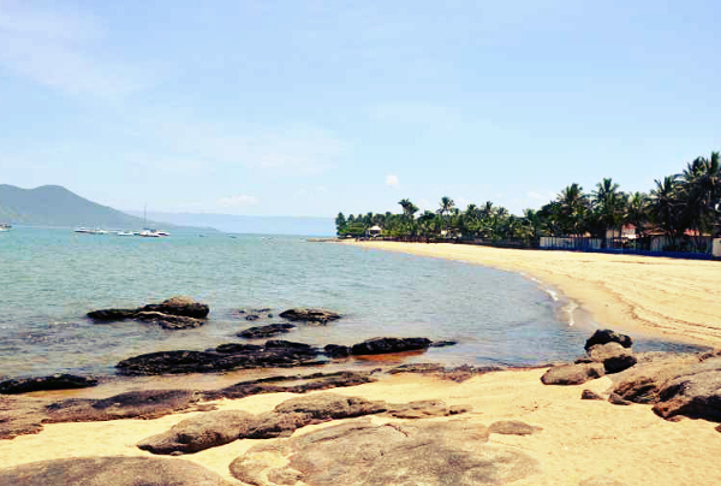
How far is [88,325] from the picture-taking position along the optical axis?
26.8 m

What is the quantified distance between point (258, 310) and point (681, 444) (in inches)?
1048

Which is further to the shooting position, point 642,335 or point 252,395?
point 642,335

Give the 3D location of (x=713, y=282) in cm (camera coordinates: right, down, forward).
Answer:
(2877, 319, 4212)

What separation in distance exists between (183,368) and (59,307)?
18.3 meters

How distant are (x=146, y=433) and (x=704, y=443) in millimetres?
11284

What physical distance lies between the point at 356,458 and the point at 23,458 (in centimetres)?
648

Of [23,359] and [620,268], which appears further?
[620,268]

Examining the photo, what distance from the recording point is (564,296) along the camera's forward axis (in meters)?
39.2

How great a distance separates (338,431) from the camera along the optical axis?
415 inches

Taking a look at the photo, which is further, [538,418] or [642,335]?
[642,335]

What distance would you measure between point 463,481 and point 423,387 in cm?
815

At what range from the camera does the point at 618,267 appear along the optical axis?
5884cm

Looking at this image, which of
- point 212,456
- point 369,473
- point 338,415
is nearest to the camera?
point 369,473

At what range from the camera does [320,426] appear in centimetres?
1167

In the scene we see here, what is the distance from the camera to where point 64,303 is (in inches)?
1323

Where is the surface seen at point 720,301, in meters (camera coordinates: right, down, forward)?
(22.32, 3.61, 32.03)

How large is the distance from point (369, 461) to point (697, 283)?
42.3 meters

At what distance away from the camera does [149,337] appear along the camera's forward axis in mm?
24359

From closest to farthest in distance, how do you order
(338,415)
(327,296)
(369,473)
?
(369,473) < (338,415) < (327,296)

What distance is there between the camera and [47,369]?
18562mm

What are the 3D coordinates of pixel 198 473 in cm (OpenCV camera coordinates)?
(-256, 365, 819)

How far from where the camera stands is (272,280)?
175ft
